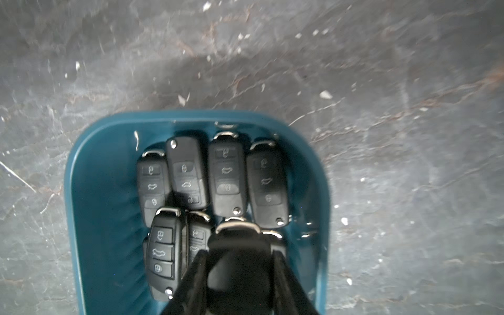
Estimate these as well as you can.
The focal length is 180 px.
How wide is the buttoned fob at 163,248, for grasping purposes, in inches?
1.2 inches

